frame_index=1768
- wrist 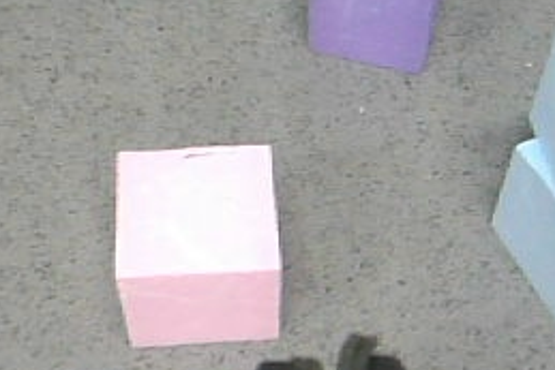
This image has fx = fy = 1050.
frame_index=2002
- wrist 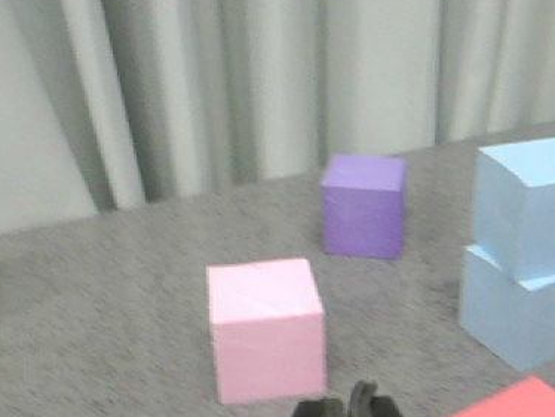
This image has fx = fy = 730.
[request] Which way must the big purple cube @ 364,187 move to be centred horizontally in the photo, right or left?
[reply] left
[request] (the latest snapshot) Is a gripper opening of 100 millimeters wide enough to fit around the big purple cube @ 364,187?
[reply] yes
